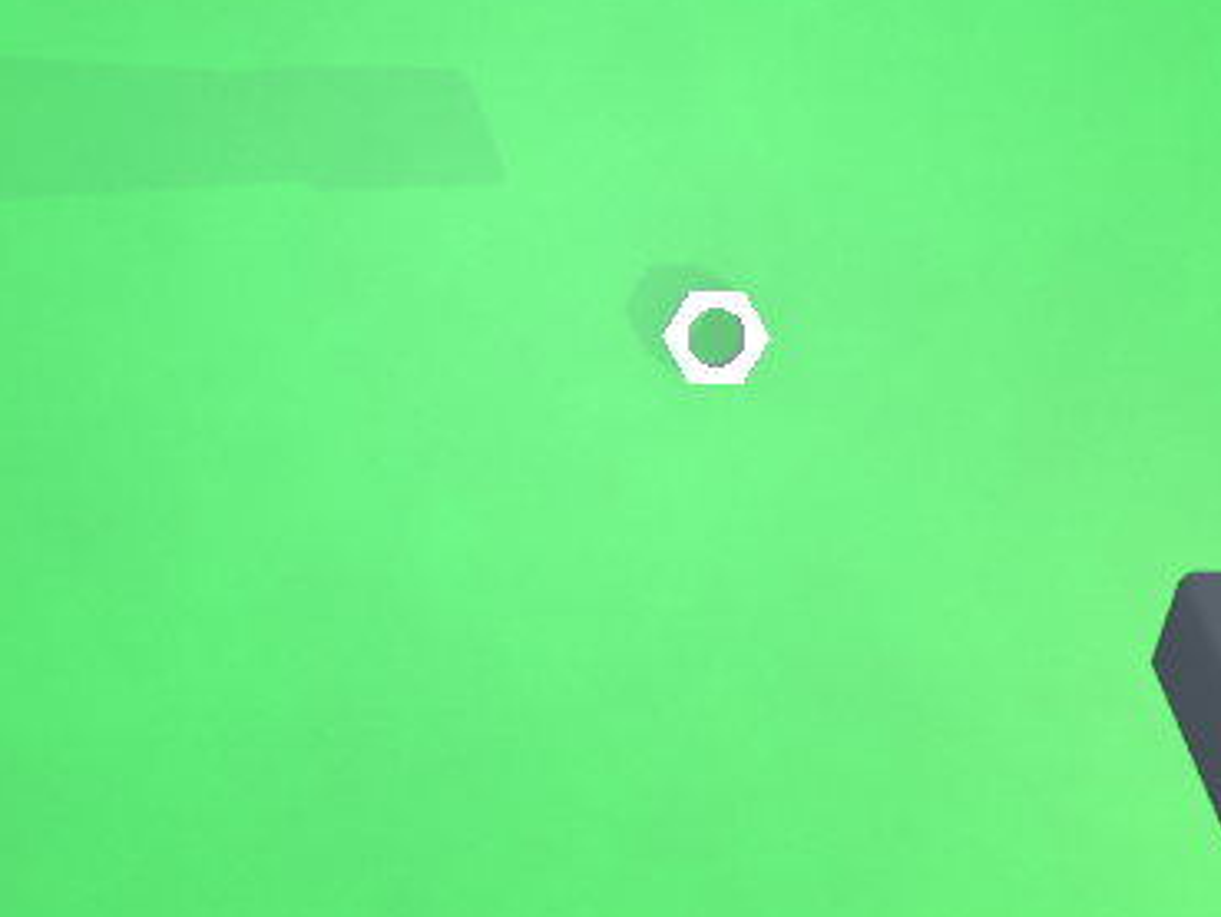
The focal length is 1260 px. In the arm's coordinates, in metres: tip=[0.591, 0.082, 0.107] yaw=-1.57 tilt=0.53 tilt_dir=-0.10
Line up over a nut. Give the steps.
Nut: at (746, 342)
Where the gripper would land: (538, 454)
Offset right in the picture ~ 0.029 m
Offset up in the picture ~ 0.016 m
Picture right, in the arm's axes = (cos(yaw), sin(yaw)) = (cos(-1.57), sin(-1.57)) = (0.001, -1.000)
Picture up, in the arm's axes = (-sin(yaw), cos(yaw)) = (1.000, 0.001)
Move = offset right * picture right + offset up * picture up = 0.029 * (0.001, -1.000) + 0.016 * (1.000, 0.001) = (0.016, -0.029) m
Target = tip + move = (0.591, 0.082) + (0.016, -0.029) = (0.607, 0.053) m
Length of the move = sqrt(0.016**2 + (-0.029)**2) = 0.033 m
Lined up to begin with (within 0.02 m)? 0.033 >= 0.02, so no
